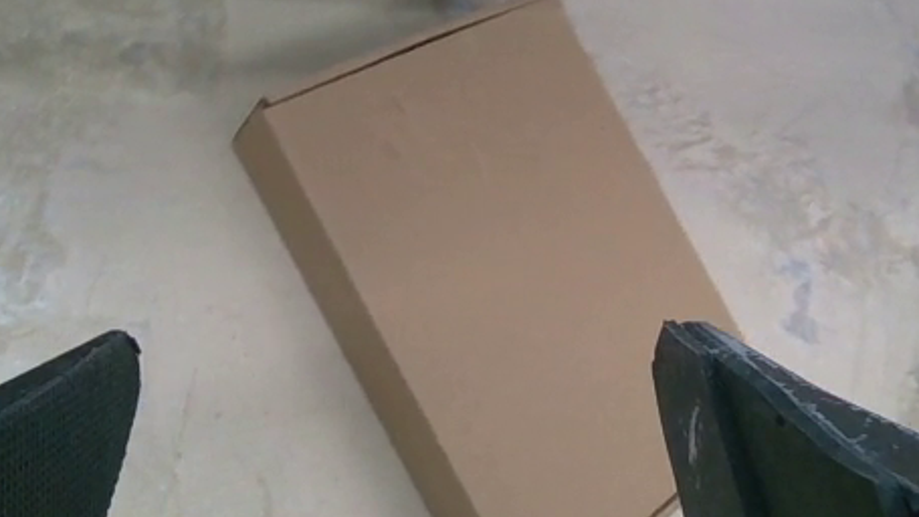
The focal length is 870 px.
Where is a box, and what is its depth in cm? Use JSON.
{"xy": [487, 241], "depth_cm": 41.6}
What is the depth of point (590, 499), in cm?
40.3
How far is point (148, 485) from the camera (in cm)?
38.0
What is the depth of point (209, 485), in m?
0.391
